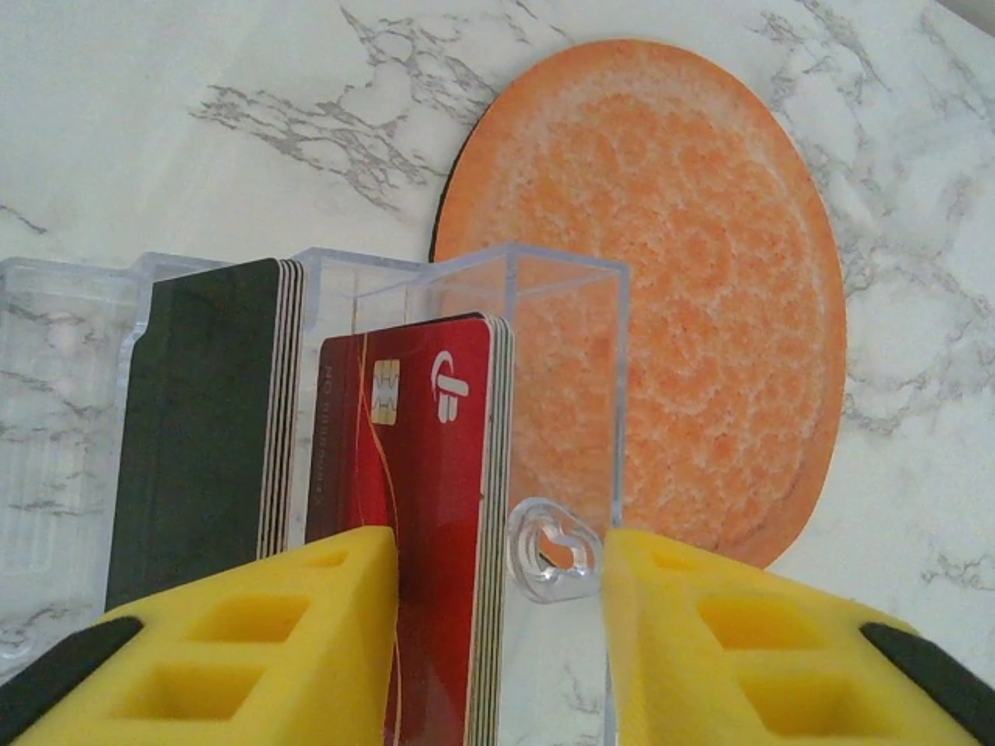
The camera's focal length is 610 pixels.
Seen from the wrist camera, the orange plate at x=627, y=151 is offset from the fingertips by 2 in right.
The lateral correction needed for the red credit card is to the left.
Along the gripper's pointing direction, the orange plate lies ahead of the fingertips by 7 in.
The z-distance from the camera to the red credit card is 4 in.
